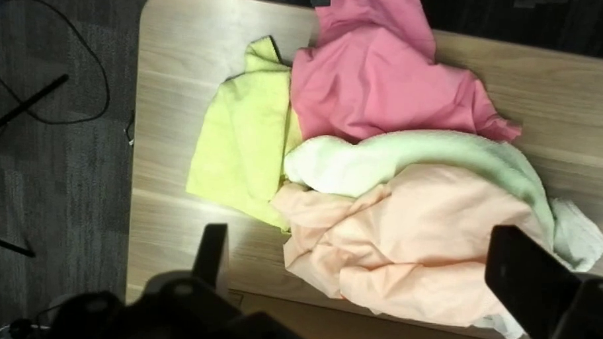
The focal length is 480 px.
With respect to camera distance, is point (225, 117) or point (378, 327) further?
point (378, 327)

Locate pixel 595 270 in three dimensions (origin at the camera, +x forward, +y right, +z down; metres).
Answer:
(0.643, 0.372, 0.129)

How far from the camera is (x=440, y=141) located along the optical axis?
1.805ft

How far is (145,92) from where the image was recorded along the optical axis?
2.052 ft

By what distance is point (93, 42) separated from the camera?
1.399m

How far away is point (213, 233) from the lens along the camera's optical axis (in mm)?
149

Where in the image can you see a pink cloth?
(372,86)

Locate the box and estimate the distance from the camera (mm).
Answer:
(306, 324), 679 mm

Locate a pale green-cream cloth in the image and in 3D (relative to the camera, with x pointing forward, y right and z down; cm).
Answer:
(425, 145), at (55.1, 13.7, -2.6)

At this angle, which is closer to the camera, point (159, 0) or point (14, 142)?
point (159, 0)

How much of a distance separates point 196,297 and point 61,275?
182.1 centimetres

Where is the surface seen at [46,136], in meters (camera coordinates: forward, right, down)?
(1.506, -0.819, -0.106)

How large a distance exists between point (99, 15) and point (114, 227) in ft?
2.232

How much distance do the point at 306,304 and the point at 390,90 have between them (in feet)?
1.131

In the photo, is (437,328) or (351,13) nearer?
(351,13)

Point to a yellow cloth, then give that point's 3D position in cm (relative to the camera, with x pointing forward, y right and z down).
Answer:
[243, 139], at (58.4, -7.1, -3.7)

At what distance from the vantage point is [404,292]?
566 mm

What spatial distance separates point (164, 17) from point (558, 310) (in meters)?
0.563

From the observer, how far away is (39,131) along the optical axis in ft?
4.935

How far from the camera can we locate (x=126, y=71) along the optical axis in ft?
4.645

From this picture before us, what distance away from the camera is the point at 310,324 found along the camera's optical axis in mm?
680
